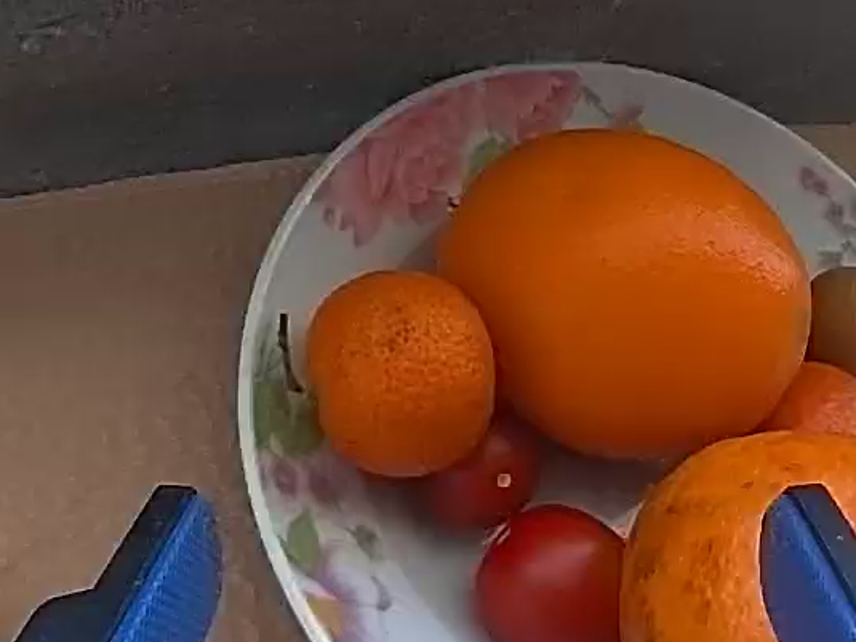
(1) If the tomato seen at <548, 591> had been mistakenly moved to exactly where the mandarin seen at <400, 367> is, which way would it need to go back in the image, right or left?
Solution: Right.
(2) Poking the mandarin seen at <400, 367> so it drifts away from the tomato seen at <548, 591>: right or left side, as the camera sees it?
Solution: Right.
